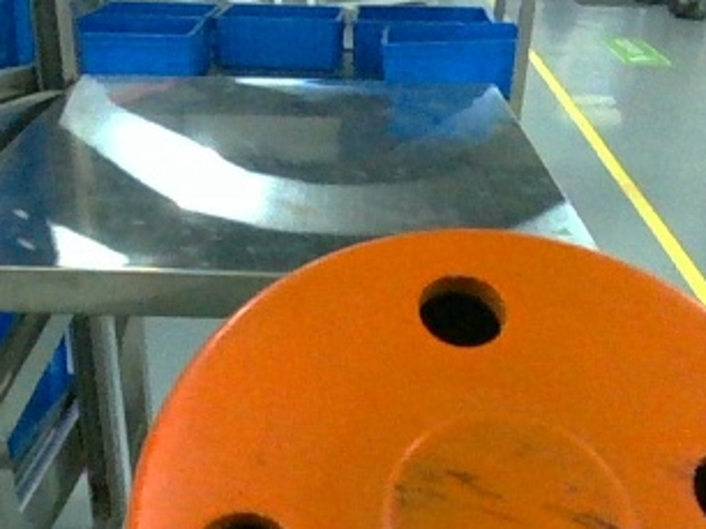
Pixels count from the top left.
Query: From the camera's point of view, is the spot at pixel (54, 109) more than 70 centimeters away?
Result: yes
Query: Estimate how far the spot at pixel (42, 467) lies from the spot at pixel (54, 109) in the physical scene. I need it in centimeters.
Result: Around 50.8 centimeters.
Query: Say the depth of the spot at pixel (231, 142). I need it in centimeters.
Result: Estimated at 99.1 centimeters.
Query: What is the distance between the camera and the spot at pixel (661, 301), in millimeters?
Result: I'd say 82 millimeters.
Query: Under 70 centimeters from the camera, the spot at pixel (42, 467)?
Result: no
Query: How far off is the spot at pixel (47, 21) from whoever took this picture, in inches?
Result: The spot at pixel (47, 21) sits about 45.7 inches away.
